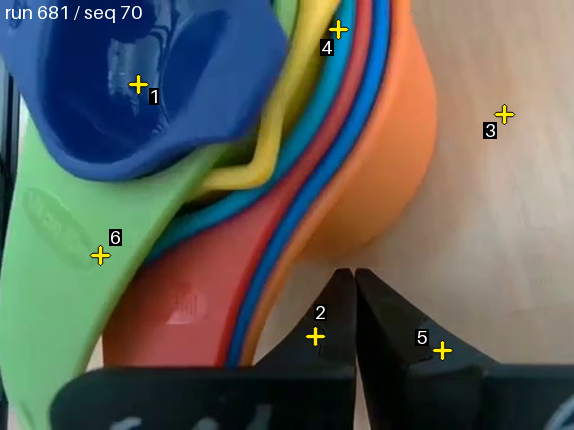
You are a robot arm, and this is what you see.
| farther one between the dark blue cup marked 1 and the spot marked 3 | The spot marked 3 |
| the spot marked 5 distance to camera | 60 mm |
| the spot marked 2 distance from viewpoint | 67 mm |
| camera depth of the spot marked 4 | 68 mm |
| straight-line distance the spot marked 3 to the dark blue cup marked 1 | 92 mm |
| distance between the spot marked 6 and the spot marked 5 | 63 mm |
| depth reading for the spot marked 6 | 75 mm |
